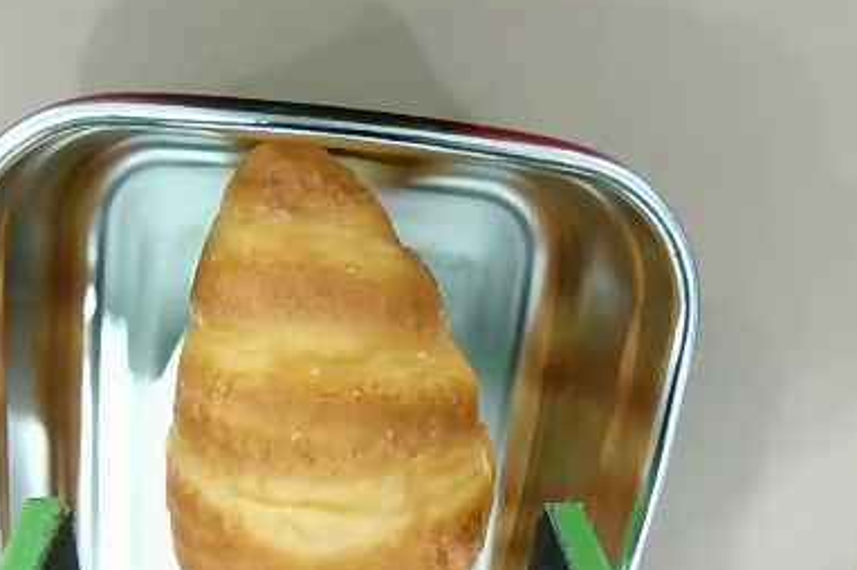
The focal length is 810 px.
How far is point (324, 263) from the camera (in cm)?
14.0
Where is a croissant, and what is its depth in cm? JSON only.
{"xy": [319, 443], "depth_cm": 13.8}
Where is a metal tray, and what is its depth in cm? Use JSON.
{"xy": [16, 396], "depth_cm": 15.6}
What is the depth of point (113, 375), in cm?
18.6
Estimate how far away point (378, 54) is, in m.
0.171
